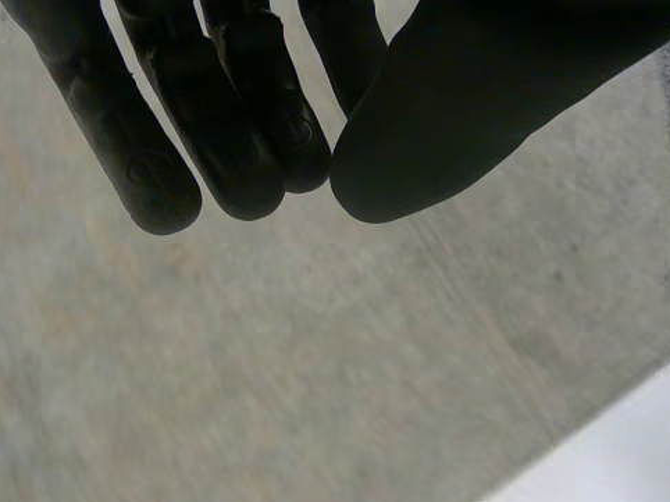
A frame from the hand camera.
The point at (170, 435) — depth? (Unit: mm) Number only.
582
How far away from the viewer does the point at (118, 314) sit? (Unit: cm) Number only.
58.1
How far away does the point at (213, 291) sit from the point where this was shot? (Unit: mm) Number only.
593
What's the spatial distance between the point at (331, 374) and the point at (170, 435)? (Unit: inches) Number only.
7.2
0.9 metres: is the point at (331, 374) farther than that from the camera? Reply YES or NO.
NO.
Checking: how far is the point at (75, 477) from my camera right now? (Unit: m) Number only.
0.569
